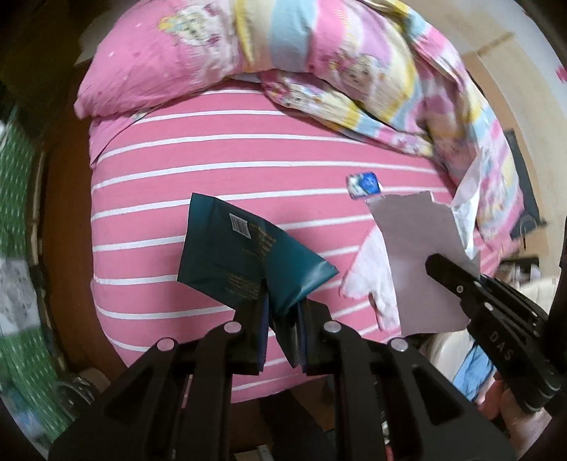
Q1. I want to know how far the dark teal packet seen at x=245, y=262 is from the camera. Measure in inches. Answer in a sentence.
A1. Looking through the camera, the dark teal packet seen at x=245, y=262 is about 4.7 inches away.

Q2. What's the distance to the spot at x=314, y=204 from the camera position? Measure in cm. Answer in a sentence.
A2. The spot at x=314, y=204 is at a depth of 44.3 centimeters.

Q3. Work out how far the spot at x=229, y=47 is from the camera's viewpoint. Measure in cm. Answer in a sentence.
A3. The camera is separated from the spot at x=229, y=47 by 29.5 centimeters.

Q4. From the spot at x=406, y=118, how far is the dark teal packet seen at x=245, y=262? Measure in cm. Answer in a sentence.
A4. Going straight from the spot at x=406, y=118 to the dark teal packet seen at x=245, y=262 covers 55.5 centimeters.

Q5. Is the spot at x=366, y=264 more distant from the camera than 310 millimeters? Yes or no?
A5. yes

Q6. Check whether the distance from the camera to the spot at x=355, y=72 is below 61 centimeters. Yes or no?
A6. yes

